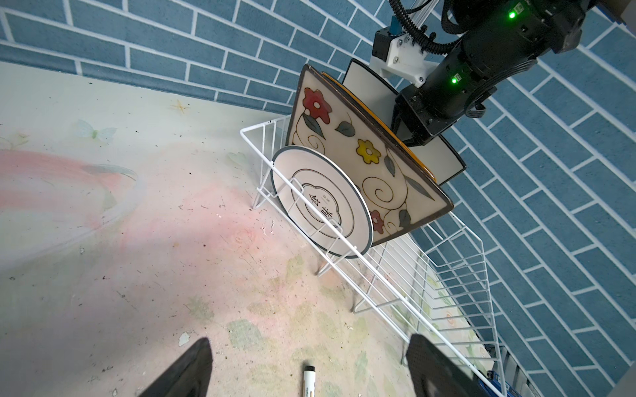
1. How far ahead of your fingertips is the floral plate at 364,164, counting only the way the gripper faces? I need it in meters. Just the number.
0.217
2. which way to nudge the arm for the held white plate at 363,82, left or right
right
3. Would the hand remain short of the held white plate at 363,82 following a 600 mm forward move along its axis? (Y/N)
N
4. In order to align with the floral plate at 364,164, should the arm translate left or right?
right
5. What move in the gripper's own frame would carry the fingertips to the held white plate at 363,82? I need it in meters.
0.076 right, 0.105 up, 0.280 forward
